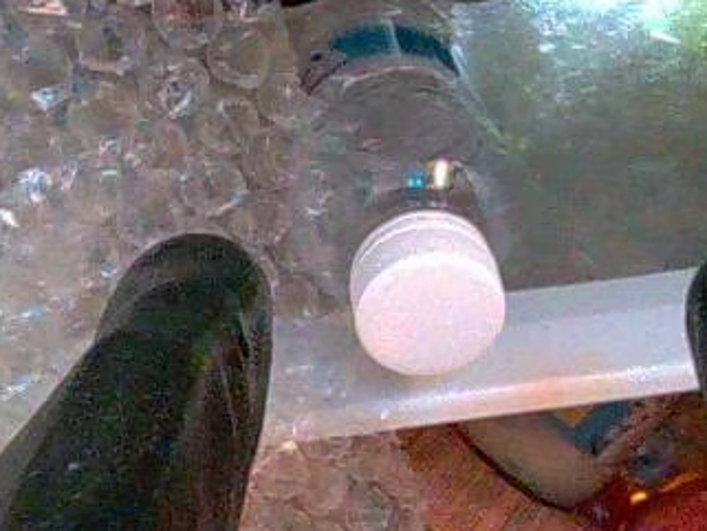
Give me the depth of the surface at x=205, y=430. (Unit: centimeters) Answer in a sentence.
Answer: Looking through the camera, the surface at x=205, y=430 is about 7.4cm away.
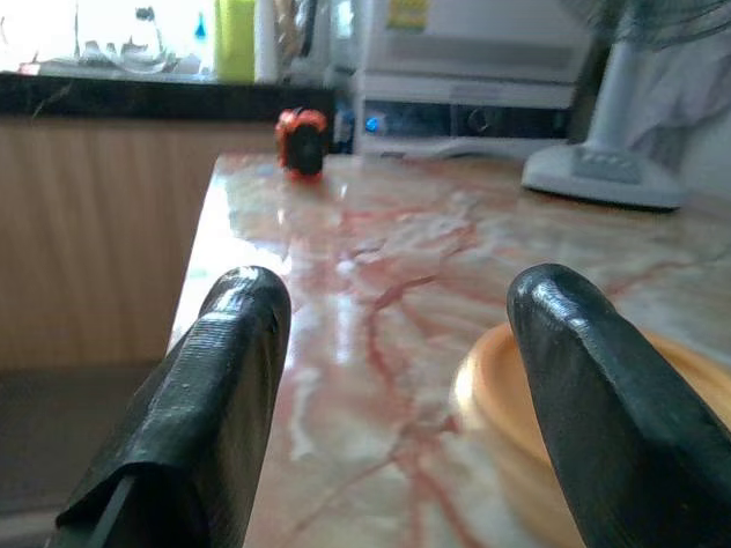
Give me the depth of the surface at x=51, y=41. (Unit: centimeters) Answer in a sentence.
Answer: Looking through the camera, the surface at x=51, y=41 is about 118.1cm away.
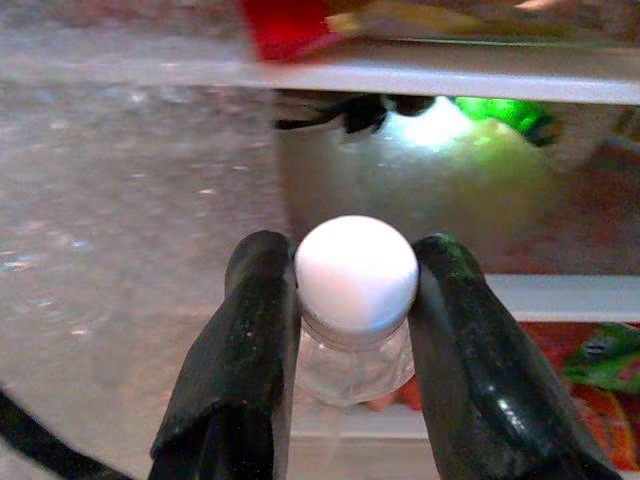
Give me the depth of the surface at x=570, y=281. (Unit: centimeters) Answer in a sentence.
Answer: Looking through the camera, the surface at x=570, y=281 is about 29.1cm away.
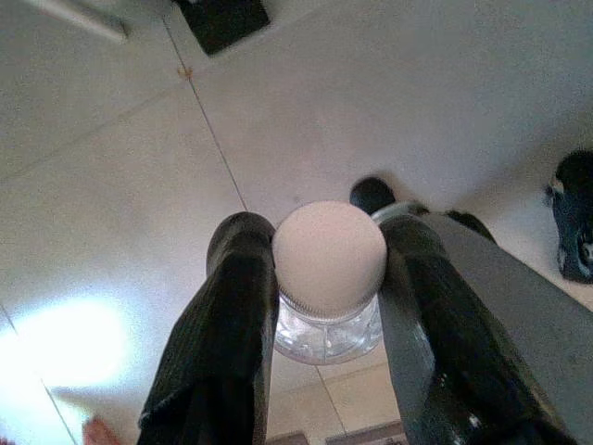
Give me the depth of the surface at x=410, y=93. (Unit: centimeters) Answer in a sentence.
Answer: Looking through the camera, the surface at x=410, y=93 is about 57.7cm away.
